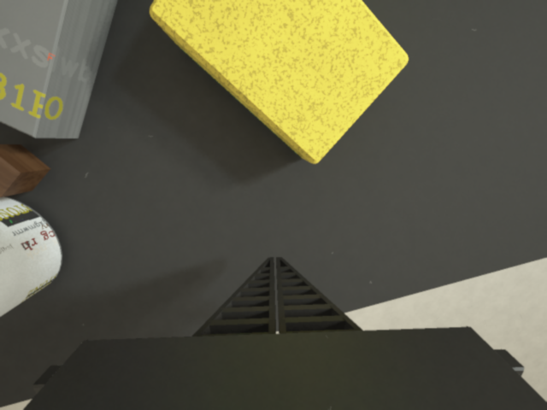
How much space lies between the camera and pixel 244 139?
0.430 ft

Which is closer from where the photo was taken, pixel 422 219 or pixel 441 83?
pixel 441 83

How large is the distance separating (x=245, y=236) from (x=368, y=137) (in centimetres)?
9.6

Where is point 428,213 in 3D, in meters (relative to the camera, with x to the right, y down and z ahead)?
(0.100, 0.005, 0.147)

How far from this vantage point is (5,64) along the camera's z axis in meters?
0.094

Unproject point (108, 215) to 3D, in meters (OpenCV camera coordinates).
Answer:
(-0.102, 0.007, 0.141)

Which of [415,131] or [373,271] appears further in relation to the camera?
[373,271]

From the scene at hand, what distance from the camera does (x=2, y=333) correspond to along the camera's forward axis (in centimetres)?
16.2

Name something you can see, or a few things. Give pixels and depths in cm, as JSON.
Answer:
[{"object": "block", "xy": [19, 170], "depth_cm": 11.5}, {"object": "sponge", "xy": [290, 61], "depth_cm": 9.1}]

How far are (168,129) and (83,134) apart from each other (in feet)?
0.156

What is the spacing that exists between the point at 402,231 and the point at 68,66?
20.0cm

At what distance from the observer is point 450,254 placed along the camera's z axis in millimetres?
157

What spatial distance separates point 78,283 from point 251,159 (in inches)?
5.65

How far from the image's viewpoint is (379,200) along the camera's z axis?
0.144 meters

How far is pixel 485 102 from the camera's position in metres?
0.130

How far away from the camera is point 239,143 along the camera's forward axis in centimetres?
13.2

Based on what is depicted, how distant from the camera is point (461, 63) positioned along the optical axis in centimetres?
12.4
